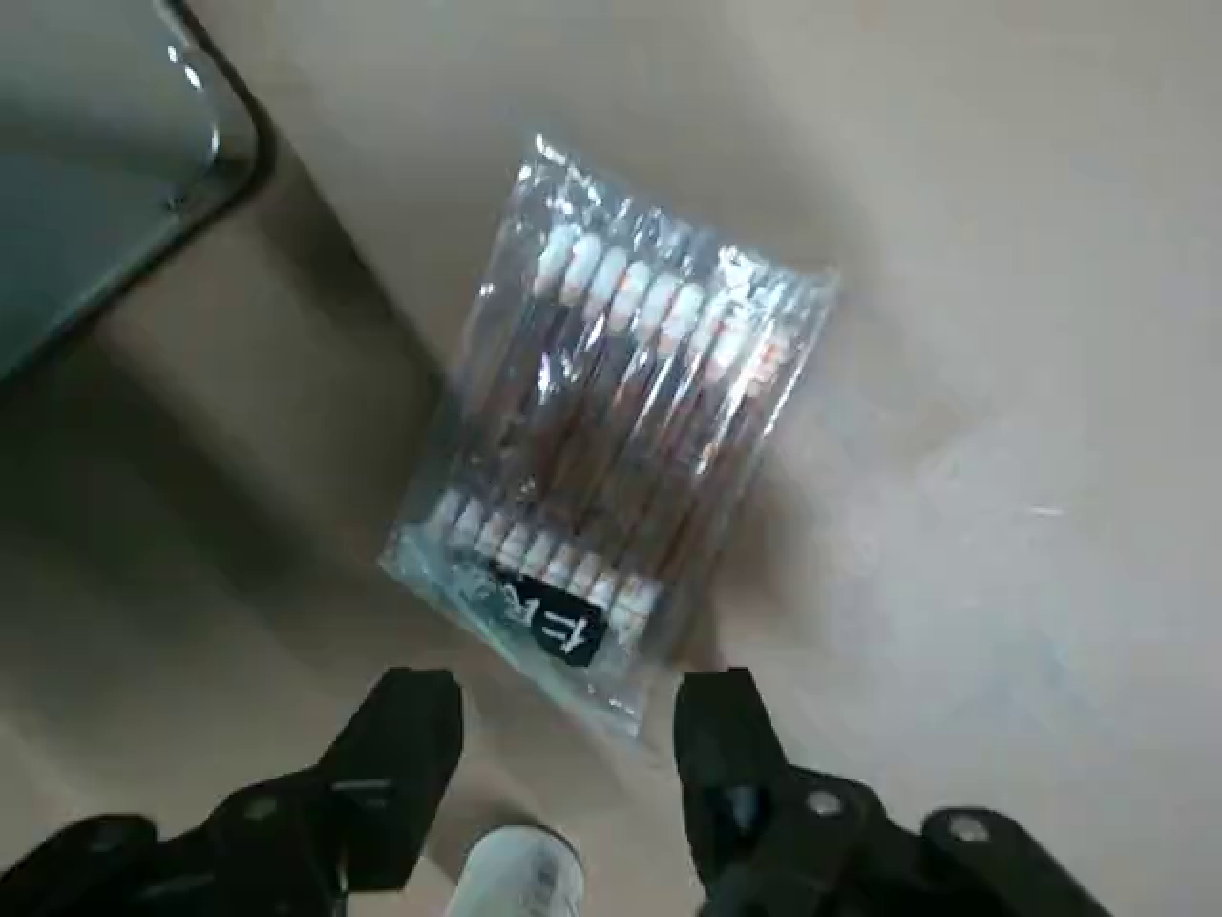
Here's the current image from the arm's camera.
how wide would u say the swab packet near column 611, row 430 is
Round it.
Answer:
0.07 m
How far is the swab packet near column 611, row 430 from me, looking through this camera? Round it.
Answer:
The depth is 0.17 m.
